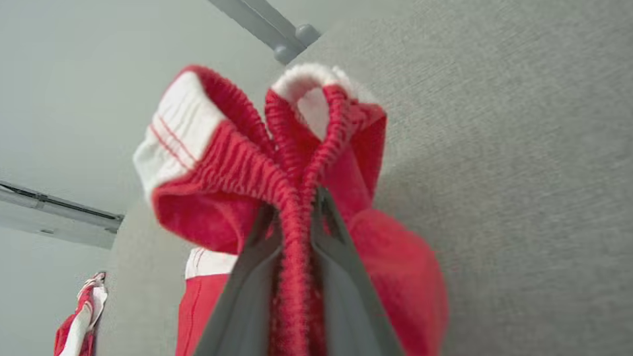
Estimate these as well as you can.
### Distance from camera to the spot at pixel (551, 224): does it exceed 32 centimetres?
No.

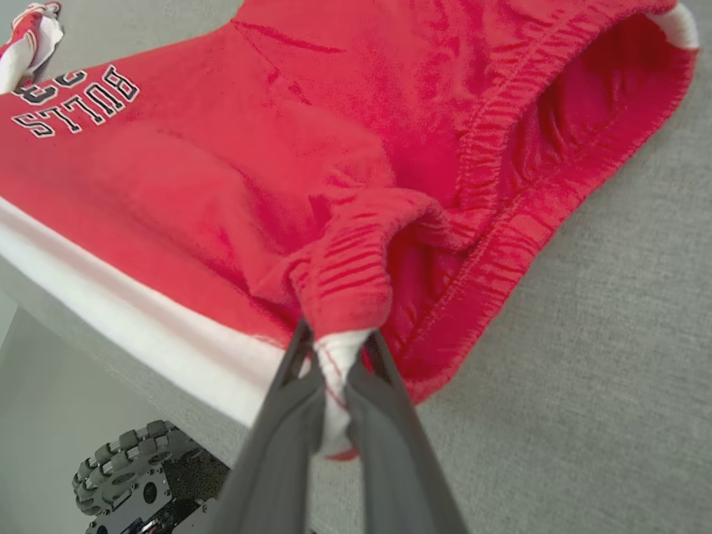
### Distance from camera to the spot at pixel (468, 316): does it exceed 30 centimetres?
No.

